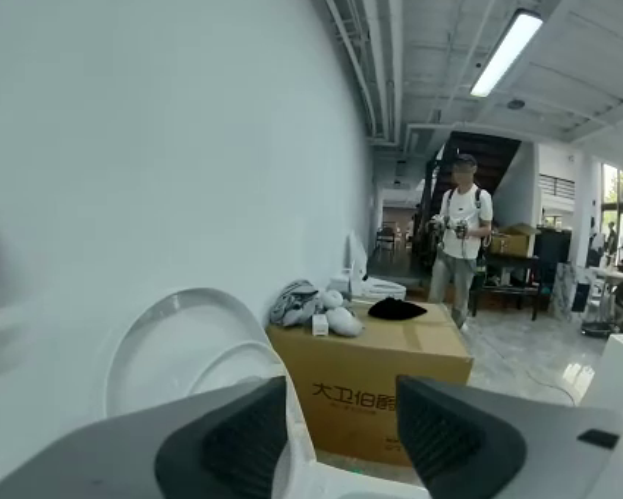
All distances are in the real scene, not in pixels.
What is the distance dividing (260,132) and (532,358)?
2.855 metres

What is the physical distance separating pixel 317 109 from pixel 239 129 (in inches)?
34.58

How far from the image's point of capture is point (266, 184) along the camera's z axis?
0.904m

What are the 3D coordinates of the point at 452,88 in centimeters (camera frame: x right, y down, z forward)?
(169.8, -209.3, 216.0)

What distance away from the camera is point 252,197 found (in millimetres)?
826

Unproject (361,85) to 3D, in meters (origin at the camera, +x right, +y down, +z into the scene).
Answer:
(0.498, -1.823, 2.136)

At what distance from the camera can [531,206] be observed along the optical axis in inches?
107.67

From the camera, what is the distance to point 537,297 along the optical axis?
2.285 metres

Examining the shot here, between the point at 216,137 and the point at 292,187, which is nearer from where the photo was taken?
the point at 216,137

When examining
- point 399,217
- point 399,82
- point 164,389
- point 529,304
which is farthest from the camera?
point 399,217

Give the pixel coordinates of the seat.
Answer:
[225, 360]

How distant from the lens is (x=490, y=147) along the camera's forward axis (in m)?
3.205

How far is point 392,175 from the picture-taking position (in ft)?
17.523

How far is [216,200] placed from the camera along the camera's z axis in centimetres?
65.4

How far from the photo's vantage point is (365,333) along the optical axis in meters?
0.882

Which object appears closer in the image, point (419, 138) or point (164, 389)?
point (164, 389)

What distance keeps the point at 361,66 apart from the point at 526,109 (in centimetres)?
263.4

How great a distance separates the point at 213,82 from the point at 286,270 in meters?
0.840
